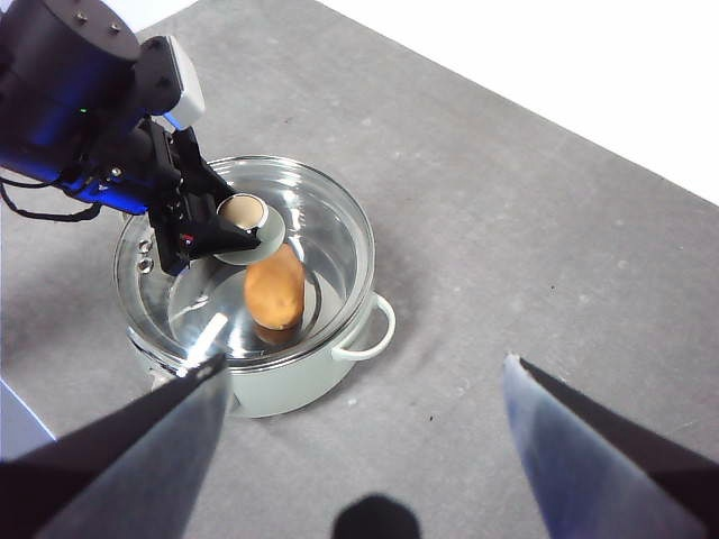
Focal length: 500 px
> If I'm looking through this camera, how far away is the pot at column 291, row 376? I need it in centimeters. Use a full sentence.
The pot at column 291, row 376 lies at roughly 44.6cm from the camera.
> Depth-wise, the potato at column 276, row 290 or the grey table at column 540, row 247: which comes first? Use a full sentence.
Depth-wise, of the potato at column 276, row 290 and the grey table at column 540, row 247, the nearer is the potato.
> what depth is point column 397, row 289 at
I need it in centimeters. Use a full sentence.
The z-distance from the camera to point column 397, row 289 is 62.6cm.
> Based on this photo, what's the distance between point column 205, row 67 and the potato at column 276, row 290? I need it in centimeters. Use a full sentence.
Measured point to point, point column 205, row 67 and the potato at column 276, row 290 are 52.1cm apart.
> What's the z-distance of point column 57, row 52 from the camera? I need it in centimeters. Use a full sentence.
Relative to the camera, point column 57, row 52 sits at a depth of 26.9cm.
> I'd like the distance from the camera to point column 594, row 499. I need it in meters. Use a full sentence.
Point column 594, row 499 has a depth from the camera of 0.090m.
